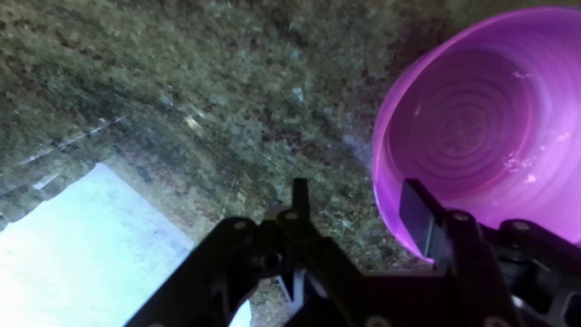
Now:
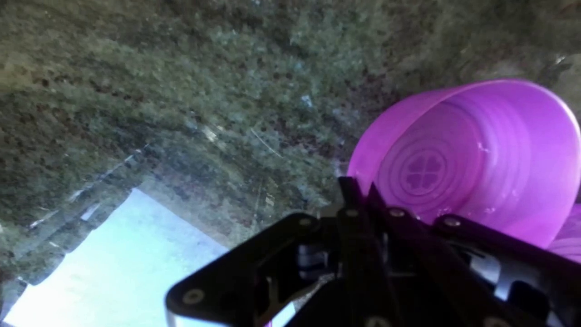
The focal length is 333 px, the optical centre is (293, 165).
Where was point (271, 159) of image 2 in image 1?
[250, 151]
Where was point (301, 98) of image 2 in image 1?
[292, 90]
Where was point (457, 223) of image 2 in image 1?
on the gripper
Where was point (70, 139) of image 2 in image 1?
[23, 95]
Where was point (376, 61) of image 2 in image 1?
[378, 64]
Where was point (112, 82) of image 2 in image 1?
[82, 38]
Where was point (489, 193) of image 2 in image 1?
hidden
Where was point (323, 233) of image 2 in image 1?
on the gripper
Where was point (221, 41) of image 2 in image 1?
[213, 12]
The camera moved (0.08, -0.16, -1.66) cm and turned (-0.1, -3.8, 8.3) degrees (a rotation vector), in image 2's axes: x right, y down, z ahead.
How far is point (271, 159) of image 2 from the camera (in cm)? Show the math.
In image 1: (250, 151)
Lens distortion: small
Corrected for the turn = (250, 151) rotated by (0.1, 3.8, -8.3) degrees = (271, 155)
Disparity in y = 155 - 159 = -4 px, too small to triangulate
Depth by eye ~ 20.6 cm
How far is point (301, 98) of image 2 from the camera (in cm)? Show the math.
In image 1: (292, 90)
Lens distortion: small
Corrected for the turn = (292, 90) rotated by (0.1, 3.8, -8.3) degrees = (303, 89)
Disparity in y = 89 - 98 = -9 px, too small to triangulate
Depth by eye ~ 19.3 cm
